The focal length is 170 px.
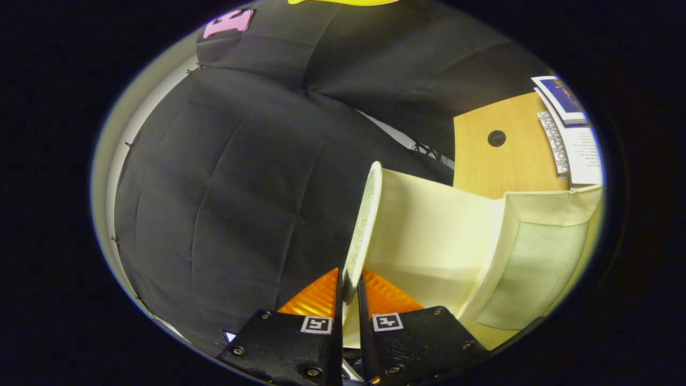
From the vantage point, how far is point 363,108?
574mm

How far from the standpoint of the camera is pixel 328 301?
0.295 feet

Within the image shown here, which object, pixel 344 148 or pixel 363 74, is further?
pixel 344 148

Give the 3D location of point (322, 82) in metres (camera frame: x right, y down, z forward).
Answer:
(-0.090, -0.455, 0.476)

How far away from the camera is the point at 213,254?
0.41 meters

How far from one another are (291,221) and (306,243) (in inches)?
3.76

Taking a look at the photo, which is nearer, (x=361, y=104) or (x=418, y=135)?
(x=361, y=104)

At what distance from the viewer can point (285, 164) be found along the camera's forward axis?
20.58 inches

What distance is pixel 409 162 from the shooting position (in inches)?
26.14

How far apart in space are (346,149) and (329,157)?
0.07 meters

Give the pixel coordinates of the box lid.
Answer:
(363, 225)

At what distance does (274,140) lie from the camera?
19.95 inches

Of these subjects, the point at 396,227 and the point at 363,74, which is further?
the point at 363,74

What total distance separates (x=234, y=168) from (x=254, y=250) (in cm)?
31.2

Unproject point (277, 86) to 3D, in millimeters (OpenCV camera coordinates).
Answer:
(-261, -466, 475)

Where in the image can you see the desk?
(504,155)

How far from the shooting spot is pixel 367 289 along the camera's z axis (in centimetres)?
10.4

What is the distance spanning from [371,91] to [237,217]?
0.64 metres

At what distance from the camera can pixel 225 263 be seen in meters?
0.43
